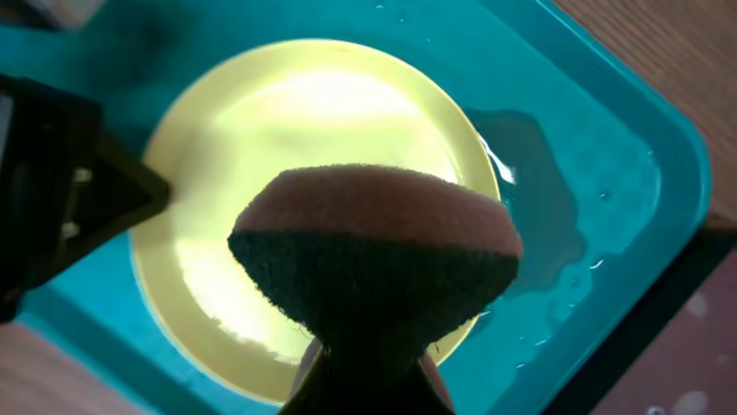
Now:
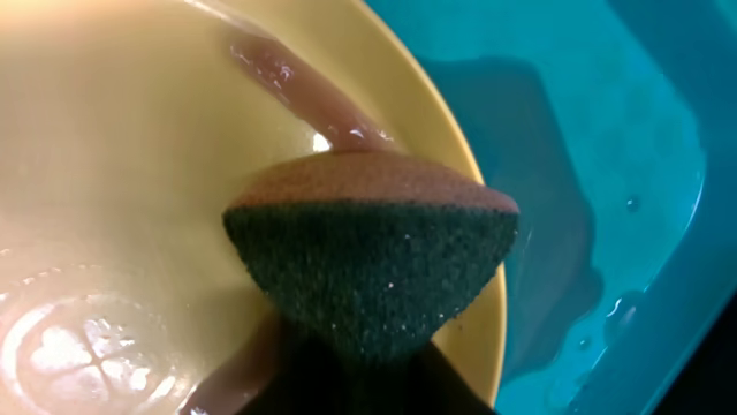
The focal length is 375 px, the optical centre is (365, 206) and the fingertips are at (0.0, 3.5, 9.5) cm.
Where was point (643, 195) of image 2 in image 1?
[612, 190]
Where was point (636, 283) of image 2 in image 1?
[611, 247]
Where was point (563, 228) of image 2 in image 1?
[556, 205]
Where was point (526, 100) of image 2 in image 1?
[530, 132]
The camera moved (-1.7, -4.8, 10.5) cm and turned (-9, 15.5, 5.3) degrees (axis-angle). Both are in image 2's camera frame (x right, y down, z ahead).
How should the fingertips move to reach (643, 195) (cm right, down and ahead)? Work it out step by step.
Same point in image 1: (612, 190)
Lens distortion: small
With the camera's turn undone = (612, 190) rotated by (9, -15.5, -5.3) degrees = (485, 119)
Shift in x = 485 - 643 = -158 px
Pixels from centre = 485 - 365 = 120 px
Depth = (focal length * move right - pixels from centre * move ahead) / shift = (375 * (-1.7) - 120 * 10.5) / (-158) = (-637.5 - 1260) / (-158) = -1897.5 / (-158) = 12.0 cm
Right of the camera = (x - centre x) * depth / focal length = (643 - 365) * 12.0 / 375 = 8.9 cm
Down from the camera = (y - centre y) * depth / focal length = (195 - 206) * 12.0 / 375 = -0.4 cm
Offset = (right, down, depth) - fingertips = (8.9, -0.4, 12.0) - (0.0, 3.5, 9.5) = (8.9, -3.9, 2.5) cm
Between the fingers? no
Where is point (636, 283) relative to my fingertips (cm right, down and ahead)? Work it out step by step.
Same point in image 1: (611, 247)
Lens distortion: small
With the camera's turn undone = (611, 247) rotated by (9, -15.5, -5.3) degrees = (485, 171)
Shift in x = 485 - 636 = -151 px
Pixels from centre = 485 - 365 = 120 px
Depth = (focal length * move right - pixels from centre * move ahead) / shift = (375 * (-1.7) - 120 * 10.5) / (-151) = (-637.5 - 1260) / (-151) = -1897.5 / (-151) = 12.6 cm
Right of the camera = (x - centre x) * depth / focal length = (636 - 365) * 12.6 / 375 = 9.1 cm
Down from the camera = (y - centre y) * depth / focal length = (283 - 206) * 12.6 / 375 = 2.6 cm
Offset = (right, down, depth) - fingertips = (9.1, 2.6, 12.6) - (0.0, 3.5, 9.5) = (9.1, -0.9, 3.1) cm
Between the fingers? no
